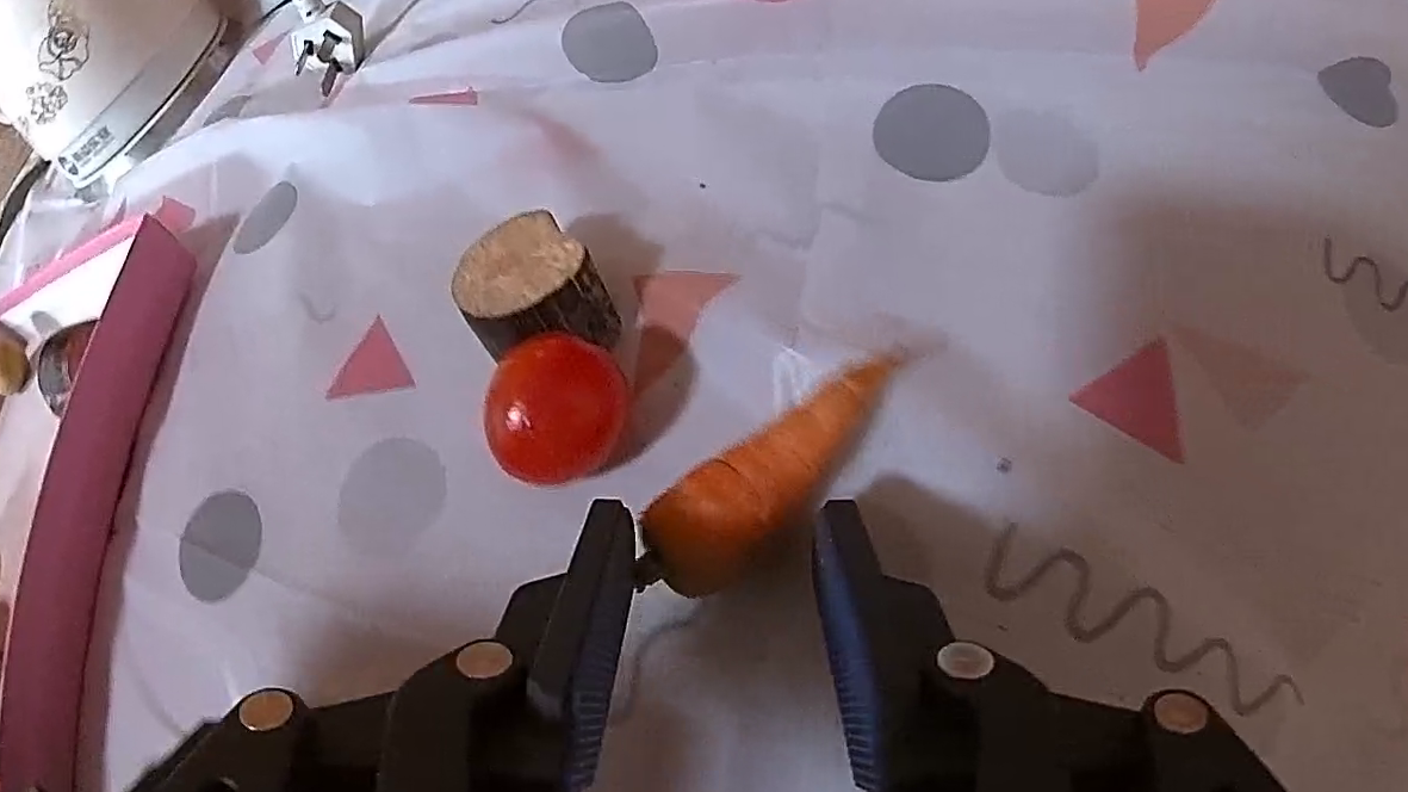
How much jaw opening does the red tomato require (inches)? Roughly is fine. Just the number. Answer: 1
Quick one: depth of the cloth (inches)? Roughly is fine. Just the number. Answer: 6
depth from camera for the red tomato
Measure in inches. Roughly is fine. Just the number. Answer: 5
